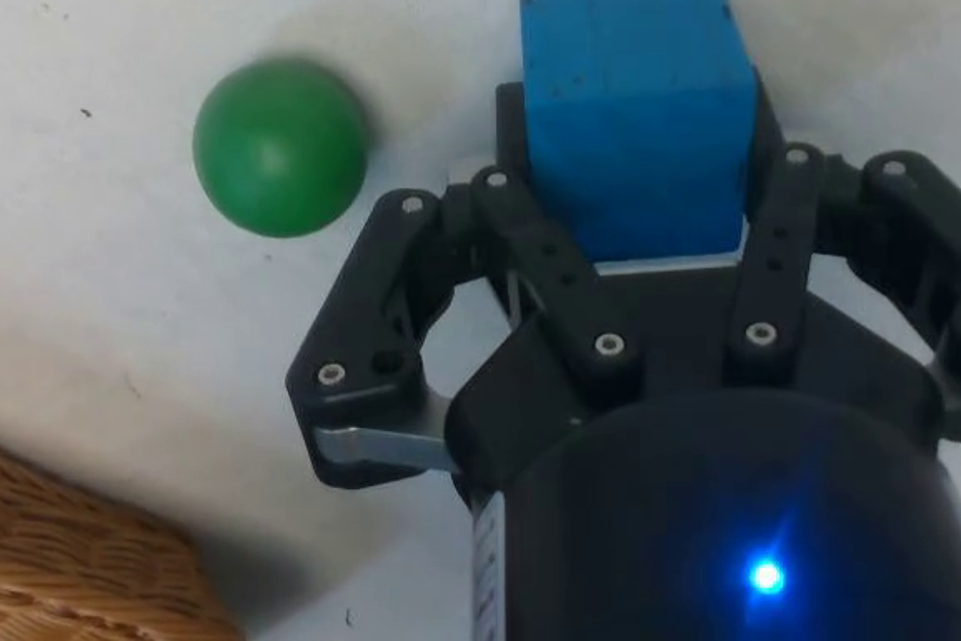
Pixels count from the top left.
the ball distance from lens = 236 mm
the ball width = 41 mm
